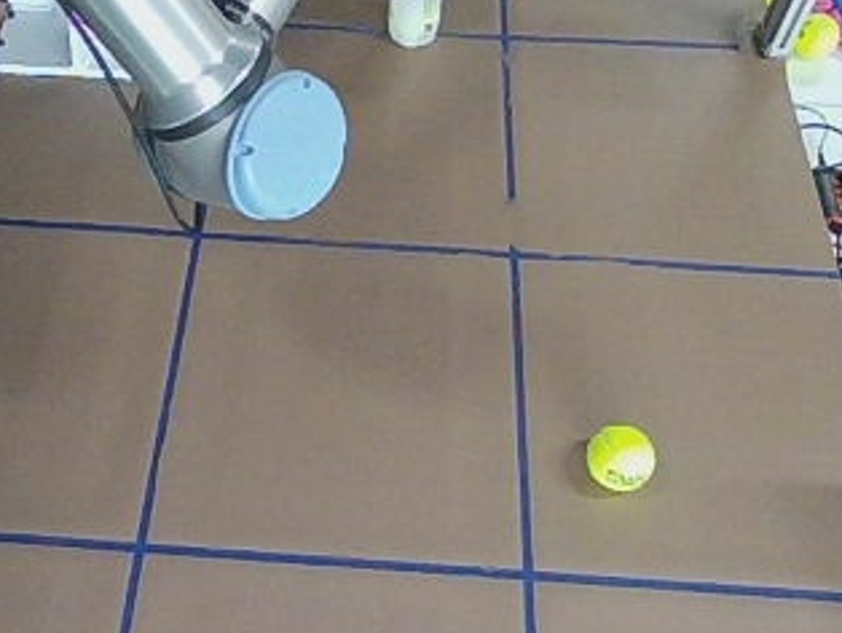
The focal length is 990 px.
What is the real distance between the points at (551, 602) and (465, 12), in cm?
88.2
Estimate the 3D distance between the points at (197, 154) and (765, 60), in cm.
100.7
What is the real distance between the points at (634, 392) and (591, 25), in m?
0.61
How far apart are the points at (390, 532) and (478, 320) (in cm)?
28.5
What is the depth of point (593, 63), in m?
1.44
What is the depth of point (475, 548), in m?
1.02
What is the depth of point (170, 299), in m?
1.19
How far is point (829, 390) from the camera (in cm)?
112.5
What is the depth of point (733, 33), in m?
1.46
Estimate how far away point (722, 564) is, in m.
1.01
